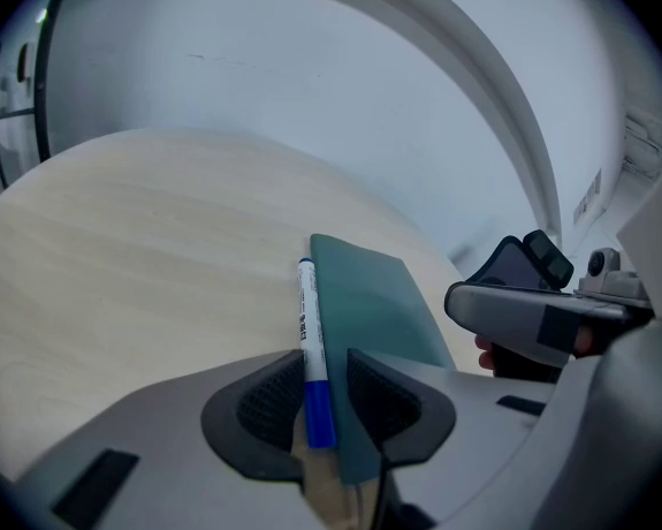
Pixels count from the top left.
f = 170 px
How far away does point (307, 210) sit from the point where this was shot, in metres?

0.280 metres

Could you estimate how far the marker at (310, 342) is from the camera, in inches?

4.7 inches

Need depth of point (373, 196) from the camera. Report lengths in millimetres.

585 millimetres

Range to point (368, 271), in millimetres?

200 millimetres

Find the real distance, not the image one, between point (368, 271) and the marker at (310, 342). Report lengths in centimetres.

11.1 centimetres

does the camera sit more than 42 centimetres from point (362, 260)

no

